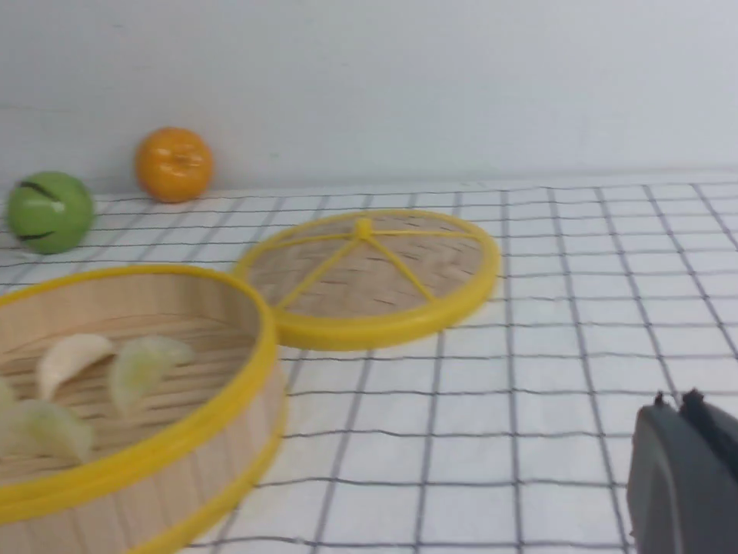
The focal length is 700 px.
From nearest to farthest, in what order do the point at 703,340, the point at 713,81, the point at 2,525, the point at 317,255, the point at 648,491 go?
the point at 648,491 → the point at 2,525 → the point at 703,340 → the point at 317,255 → the point at 713,81

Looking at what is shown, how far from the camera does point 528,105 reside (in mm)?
665

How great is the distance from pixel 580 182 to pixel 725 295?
230 mm

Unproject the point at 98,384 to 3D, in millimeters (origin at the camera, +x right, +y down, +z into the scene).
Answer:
(-154, 61, 403)

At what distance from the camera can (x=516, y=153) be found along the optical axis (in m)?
0.688

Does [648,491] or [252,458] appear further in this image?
[252,458]

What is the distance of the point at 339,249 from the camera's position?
1.711 ft

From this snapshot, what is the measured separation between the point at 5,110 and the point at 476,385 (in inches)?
23.94

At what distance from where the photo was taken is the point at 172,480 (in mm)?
306

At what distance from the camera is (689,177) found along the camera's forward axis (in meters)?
0.649

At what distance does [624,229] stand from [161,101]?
1.536 ft

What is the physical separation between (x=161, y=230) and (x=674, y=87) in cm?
49.7

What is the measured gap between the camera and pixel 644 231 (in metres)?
0.564

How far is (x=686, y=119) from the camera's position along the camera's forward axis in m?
0.648

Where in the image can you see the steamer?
(205, 468)

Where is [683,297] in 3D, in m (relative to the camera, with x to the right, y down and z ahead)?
(0.215, 0.014, 0.470)

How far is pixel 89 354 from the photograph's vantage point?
0.415 meters
